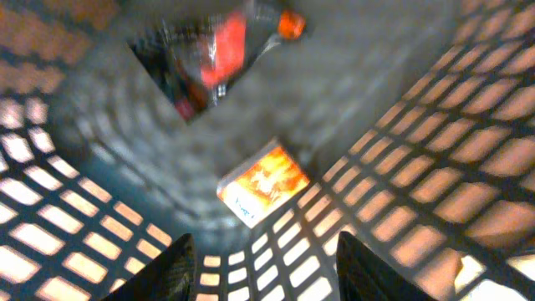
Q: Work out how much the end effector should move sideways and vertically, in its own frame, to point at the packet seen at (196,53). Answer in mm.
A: Left by 65mm / up by 43mm.
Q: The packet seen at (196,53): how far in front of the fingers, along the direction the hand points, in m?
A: Roughly 0.186m.
